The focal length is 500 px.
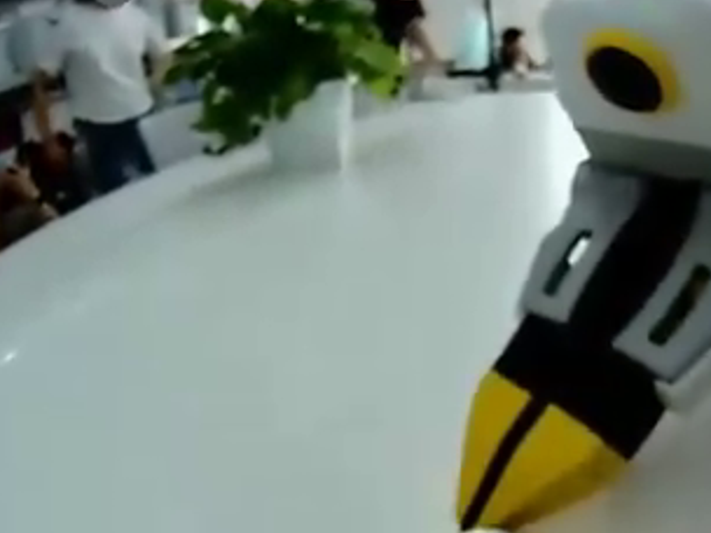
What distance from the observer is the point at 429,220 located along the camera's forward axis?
1.416ft

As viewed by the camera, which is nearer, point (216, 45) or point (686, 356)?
point (686, 356)

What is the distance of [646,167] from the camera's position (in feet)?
0.444

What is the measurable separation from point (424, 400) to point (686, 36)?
0.171 metres

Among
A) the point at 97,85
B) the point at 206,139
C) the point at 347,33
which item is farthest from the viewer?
the point at 97,85

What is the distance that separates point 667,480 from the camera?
0.135 meters

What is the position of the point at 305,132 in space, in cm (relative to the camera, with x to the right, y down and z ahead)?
(-8.1, -19.9, 72.3)

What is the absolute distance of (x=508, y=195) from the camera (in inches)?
18.38

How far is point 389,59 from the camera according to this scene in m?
0.700

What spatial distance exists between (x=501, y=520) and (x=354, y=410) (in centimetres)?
9.8

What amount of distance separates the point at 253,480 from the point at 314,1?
2.178 feet

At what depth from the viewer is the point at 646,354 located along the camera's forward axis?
110 mm

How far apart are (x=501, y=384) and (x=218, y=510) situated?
0.117 meters

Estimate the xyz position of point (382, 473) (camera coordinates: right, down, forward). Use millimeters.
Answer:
(8, 76, 172)

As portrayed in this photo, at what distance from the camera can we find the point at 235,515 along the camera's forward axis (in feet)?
0.544

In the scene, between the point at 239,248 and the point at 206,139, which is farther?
the point at 206,139

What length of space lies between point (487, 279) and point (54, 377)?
304 mm

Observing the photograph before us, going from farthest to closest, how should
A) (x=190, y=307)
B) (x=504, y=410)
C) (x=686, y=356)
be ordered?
(x=190, y=307) → (x=504, y=410) → (x=686, y=356)

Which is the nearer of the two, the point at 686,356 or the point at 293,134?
the point at 686,356

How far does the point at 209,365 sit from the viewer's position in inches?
10.63

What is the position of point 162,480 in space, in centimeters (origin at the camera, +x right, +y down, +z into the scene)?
(-8.8, 8.7, 19.0)

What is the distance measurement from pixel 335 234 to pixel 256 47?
1.180 ft

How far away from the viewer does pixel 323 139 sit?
2.391 ft
